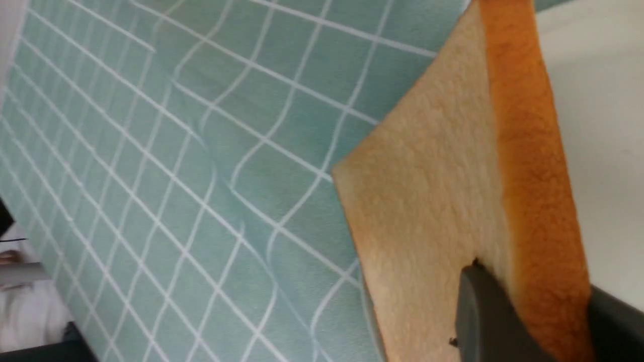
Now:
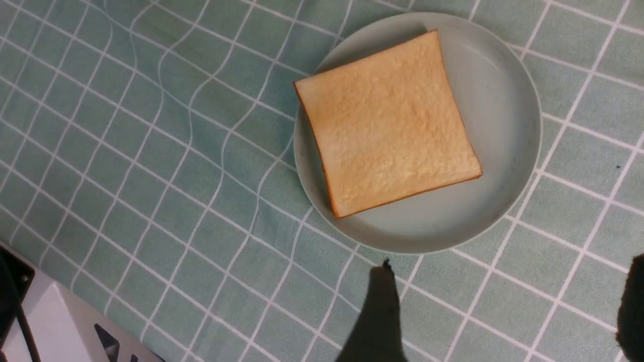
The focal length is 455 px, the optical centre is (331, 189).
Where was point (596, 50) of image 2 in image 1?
out of view
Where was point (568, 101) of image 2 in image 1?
out of view
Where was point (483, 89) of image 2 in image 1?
out of view
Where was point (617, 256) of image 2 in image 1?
out of view
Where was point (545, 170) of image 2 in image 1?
out of view
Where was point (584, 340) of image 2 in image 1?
out of view
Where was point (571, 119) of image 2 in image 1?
out of view
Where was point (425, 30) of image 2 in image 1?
out of view
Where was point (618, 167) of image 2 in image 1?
out of view
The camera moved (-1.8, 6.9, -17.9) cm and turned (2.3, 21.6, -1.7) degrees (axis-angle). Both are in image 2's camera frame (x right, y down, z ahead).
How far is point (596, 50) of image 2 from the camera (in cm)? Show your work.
Match in image 1: out of view, so can't triangulate
Depth by eye ≈ 32.4 cm
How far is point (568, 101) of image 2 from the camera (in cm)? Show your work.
Match in image 1: out of view, so can't triangulate
Depth by eye ≈ 32.6 cm
